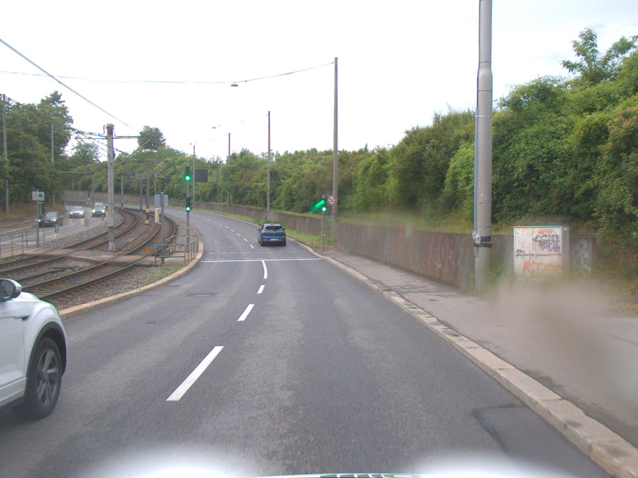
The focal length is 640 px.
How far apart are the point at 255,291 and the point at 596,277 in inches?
350

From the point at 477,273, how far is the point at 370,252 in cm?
1674

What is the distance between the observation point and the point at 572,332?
29.2ft

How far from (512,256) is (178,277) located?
1324 centimetres

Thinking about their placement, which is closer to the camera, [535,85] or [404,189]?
[535,85]

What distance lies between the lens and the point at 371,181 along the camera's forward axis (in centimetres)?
3966

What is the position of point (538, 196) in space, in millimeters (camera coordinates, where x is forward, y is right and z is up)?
(17549, 6049, 1109)

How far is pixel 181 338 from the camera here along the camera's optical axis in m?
9.87

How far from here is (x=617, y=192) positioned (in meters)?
13.8

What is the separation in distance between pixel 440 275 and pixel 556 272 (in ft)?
17.6

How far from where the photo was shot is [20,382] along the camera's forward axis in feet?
16.4

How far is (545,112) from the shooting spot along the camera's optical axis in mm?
17005

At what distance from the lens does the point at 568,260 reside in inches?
556

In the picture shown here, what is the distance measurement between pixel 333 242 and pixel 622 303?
98.9 feet

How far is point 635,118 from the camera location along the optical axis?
42.4 feet

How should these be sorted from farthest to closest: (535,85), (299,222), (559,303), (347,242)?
1. (299,222)
2. (347,242)
3. (535,85)
4. (559,303)

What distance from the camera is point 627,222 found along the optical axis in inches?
599

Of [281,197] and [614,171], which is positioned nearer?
[614,171]

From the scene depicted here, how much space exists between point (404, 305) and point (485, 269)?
270cm

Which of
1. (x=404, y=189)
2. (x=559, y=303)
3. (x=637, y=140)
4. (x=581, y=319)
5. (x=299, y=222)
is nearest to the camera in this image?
(x=581, y=319)

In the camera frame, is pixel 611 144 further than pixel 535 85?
No

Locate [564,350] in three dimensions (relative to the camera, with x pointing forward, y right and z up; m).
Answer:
(7.78, 3.00, -1.30)

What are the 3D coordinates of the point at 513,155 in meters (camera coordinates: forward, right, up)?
(17.02, 5.19, 2.13)
